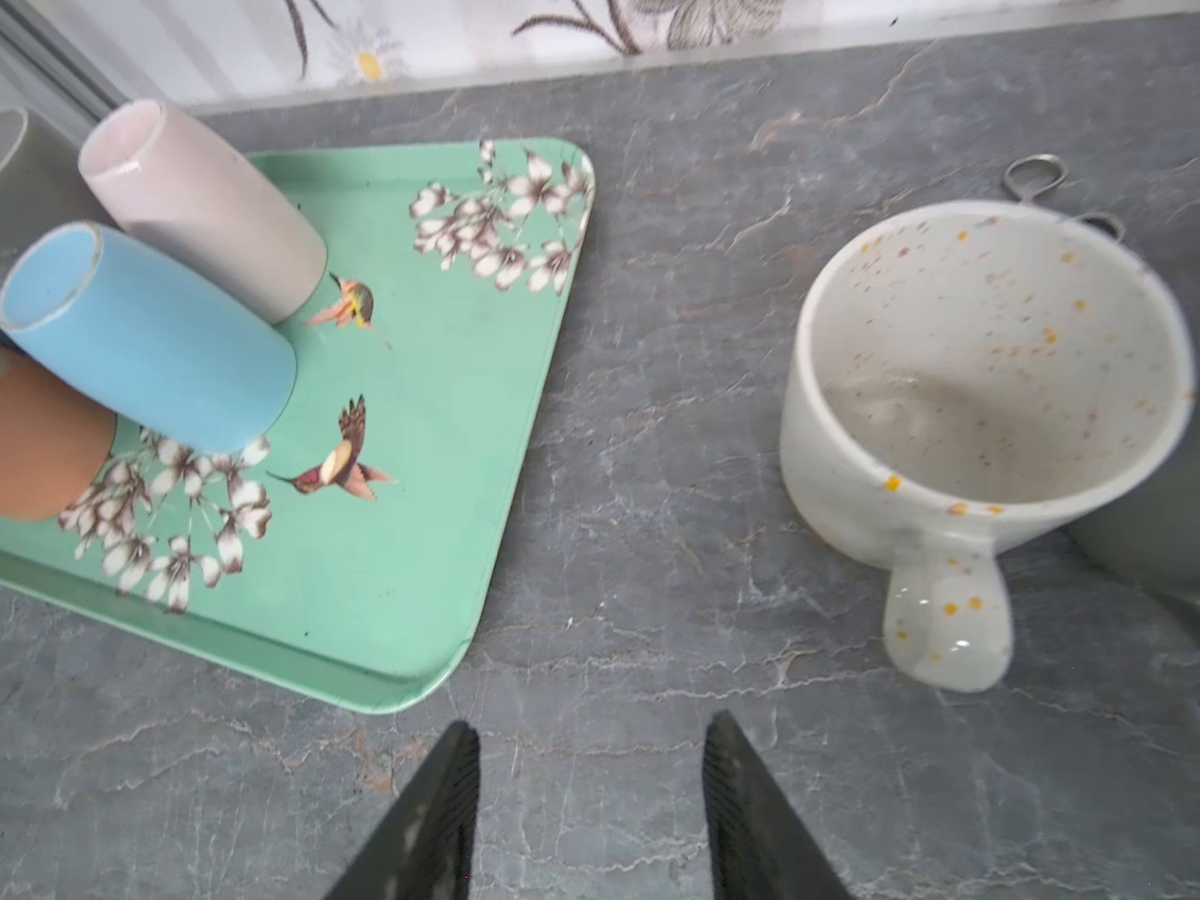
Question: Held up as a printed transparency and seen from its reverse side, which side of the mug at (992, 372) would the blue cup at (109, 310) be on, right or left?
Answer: Right

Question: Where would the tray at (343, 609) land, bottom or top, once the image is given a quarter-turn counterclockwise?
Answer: Bottom

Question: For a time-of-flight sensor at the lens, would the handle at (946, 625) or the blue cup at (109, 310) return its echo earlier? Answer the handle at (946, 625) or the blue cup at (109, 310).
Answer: The handle

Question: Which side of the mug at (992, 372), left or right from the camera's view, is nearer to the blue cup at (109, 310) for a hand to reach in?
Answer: Left

